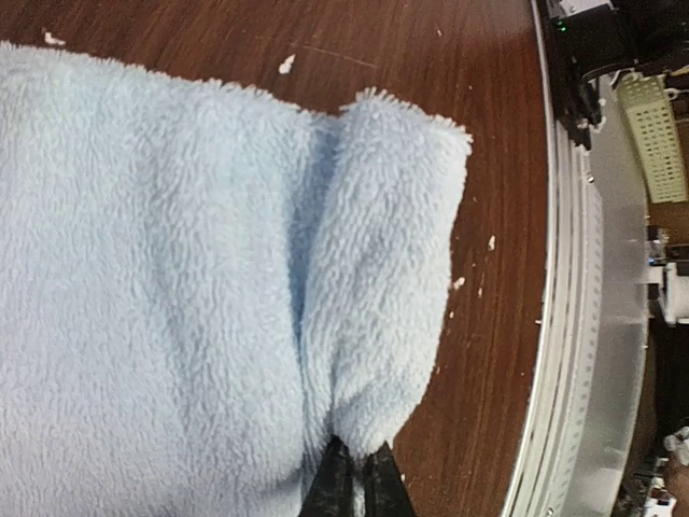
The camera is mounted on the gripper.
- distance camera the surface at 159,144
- The surface at 159,144 has a depth from the camera of 6.3 cm.
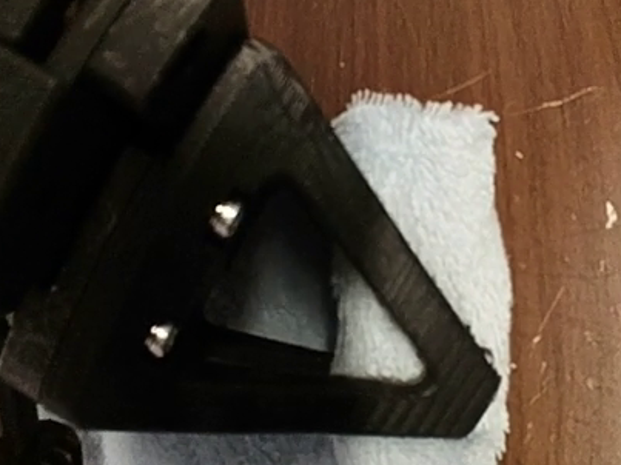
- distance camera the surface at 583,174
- The surface at 583,174 has a depth from the camera of 11.3 cm.
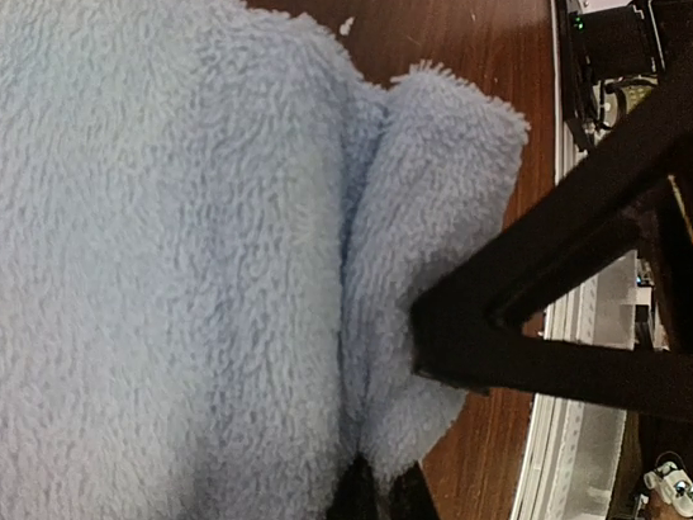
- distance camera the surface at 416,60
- The surface at 416,60 has a depth from the camera of 13.0 cm.
